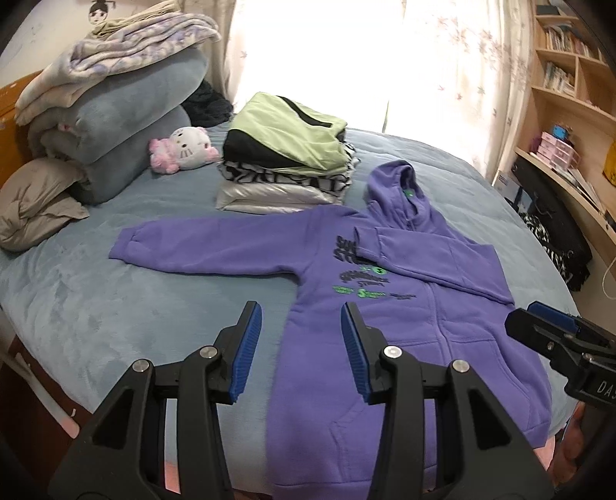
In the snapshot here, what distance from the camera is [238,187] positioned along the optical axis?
0.57m

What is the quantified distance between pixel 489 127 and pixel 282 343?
200.3cm

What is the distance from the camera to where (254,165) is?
0.54 meters

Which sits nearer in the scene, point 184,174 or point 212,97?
point 184,174

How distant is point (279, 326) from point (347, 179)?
395 mm

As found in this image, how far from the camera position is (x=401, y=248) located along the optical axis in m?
0.51

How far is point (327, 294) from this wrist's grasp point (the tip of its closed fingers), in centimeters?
28.1

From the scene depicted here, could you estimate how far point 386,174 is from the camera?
0.71 m

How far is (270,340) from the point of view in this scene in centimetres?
33.0

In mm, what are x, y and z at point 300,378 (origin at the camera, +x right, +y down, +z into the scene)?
(-3, 180, 278)

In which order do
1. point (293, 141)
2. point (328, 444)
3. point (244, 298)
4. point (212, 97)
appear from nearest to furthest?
point (328, 444) → point (244, 298) → point (293, 141) → point (212, 97)

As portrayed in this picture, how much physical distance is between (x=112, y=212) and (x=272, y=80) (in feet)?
5.44

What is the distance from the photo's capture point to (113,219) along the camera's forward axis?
507 mm

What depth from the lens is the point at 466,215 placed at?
27.57 inches

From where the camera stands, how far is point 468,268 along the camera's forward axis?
1.587 feet

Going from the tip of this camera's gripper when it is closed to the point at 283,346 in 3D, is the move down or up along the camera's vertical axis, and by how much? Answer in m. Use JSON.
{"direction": "down", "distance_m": 0.114}

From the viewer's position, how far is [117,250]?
1.367ft

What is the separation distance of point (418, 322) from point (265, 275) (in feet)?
0.96

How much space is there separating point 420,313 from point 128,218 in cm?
73.5

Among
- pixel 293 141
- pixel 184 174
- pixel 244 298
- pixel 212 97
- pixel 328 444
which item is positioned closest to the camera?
pixel 328 444

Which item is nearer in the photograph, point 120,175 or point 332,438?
point 332,438

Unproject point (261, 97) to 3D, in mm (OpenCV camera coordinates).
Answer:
(-131, -468, 639)

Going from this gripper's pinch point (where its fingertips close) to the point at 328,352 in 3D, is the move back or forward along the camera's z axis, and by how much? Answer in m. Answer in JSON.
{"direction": "forward", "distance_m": 0.182}

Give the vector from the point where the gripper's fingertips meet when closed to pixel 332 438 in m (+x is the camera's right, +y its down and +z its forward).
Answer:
(0.036, 0.200, 0.080)

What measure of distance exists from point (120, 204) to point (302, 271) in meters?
0.61

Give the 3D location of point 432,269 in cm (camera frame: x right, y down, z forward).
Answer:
(29.4, 5.9, 47.3)
